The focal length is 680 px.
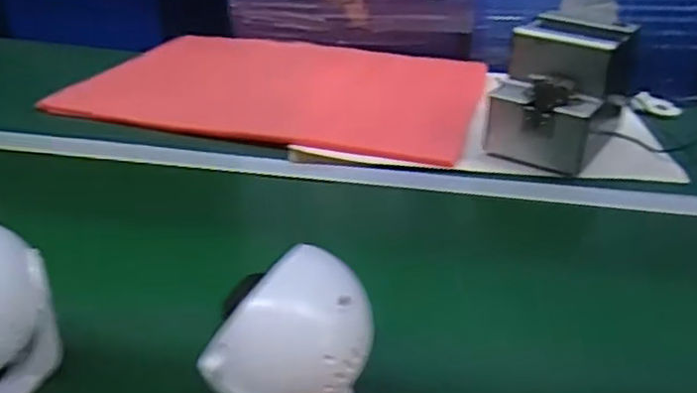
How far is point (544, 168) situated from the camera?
31.51 inches

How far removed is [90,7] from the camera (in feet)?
7.990

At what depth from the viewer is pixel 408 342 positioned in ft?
3.950

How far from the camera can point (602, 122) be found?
0.915 metres

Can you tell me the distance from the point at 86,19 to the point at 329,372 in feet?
7.621

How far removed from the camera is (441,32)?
46.35 inches

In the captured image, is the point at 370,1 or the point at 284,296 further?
the point at 370,1

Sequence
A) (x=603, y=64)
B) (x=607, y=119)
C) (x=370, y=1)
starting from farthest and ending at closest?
(x=370, y=1)
(x=607, y=119)
(x=603, y=64)

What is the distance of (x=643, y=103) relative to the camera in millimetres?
989

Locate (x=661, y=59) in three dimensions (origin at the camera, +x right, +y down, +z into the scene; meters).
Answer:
(0.538, -0.236, 1.130)

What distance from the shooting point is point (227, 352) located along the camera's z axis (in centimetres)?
39.3

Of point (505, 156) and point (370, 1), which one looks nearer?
point (505, 156)

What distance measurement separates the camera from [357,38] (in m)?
1.196

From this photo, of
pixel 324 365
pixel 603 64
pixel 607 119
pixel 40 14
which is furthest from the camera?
pixel 40 14

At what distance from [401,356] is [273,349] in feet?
2.781

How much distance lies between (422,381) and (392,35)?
2.002ft

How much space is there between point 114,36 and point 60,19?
171 mm

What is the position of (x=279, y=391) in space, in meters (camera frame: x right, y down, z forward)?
(-0.041, 0.115, 0.400)

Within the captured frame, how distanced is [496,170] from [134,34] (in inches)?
78.94

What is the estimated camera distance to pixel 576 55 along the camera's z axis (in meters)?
0.783

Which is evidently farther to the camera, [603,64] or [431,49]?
[431,49]

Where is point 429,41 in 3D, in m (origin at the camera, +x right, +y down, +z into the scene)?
(0.143, -0.270, 1.187)

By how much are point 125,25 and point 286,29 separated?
1.483m
